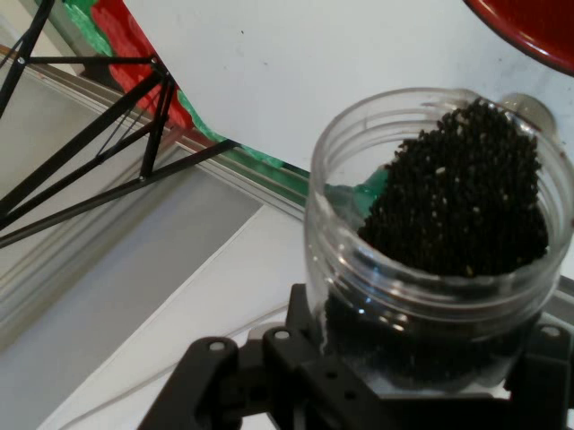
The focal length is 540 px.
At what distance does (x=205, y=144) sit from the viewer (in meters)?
1.050

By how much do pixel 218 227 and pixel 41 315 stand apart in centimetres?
36.3

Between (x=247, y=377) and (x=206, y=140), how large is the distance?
955 millimetres

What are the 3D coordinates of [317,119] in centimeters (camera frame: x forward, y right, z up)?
(53.3, 2.9, 9.4)

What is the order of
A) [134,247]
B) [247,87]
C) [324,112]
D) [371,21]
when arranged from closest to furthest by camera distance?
[371,21], [324,112], [247,87], [134,247]

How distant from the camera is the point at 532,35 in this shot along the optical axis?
0.215 metres

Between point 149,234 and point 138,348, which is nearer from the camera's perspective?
point 138,348

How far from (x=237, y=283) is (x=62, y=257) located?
392mm

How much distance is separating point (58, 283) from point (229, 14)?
722 millimetres

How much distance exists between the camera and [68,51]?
1.175 metres

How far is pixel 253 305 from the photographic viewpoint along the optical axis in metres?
0.808

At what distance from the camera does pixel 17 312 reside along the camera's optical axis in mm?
1012

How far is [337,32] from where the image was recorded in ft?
1.339

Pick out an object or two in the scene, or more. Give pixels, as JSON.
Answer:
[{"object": "jar", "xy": [439, 241]}]

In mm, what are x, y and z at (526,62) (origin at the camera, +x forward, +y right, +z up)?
(305, 133, 85)

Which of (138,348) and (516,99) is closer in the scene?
(516,99)

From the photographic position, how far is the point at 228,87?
639mm

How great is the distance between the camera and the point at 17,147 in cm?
150.4
